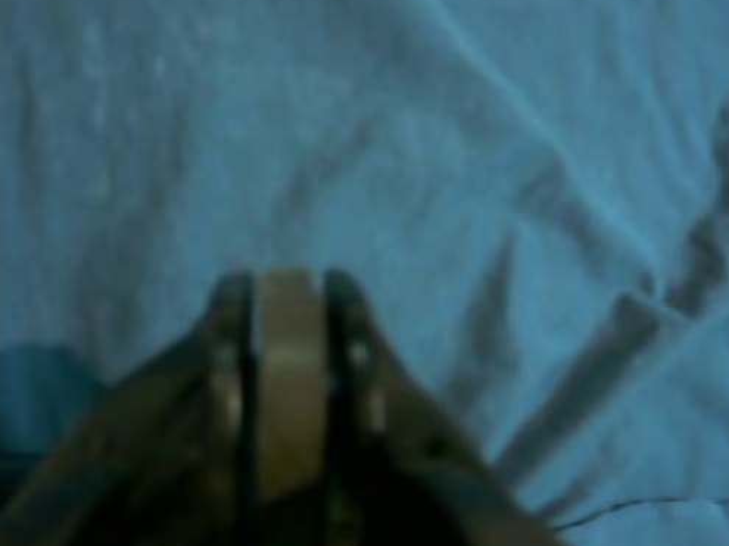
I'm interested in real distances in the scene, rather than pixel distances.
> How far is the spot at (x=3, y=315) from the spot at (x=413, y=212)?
0.121 metres
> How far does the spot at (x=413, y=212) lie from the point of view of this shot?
0.243 metres
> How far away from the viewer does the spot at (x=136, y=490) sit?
0.079 metres
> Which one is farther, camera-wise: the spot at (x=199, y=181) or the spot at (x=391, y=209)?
The spot at (x=391, y=209)
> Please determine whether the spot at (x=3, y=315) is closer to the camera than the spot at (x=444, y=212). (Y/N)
Y
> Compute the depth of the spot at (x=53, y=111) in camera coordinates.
0.184 metres
